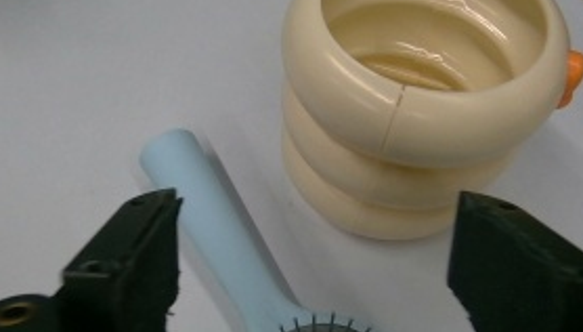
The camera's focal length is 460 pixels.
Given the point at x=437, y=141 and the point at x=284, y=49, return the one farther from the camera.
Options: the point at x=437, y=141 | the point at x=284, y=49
the point at x=284, y=49
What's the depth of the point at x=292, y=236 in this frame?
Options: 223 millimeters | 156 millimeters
223 millimeters
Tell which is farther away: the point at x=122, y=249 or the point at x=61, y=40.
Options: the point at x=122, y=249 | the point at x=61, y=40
the point at x=61, y=40
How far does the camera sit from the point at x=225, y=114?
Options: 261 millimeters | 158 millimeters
261 millimeters
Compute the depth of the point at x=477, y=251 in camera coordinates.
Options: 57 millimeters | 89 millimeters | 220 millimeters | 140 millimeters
89 millimeters
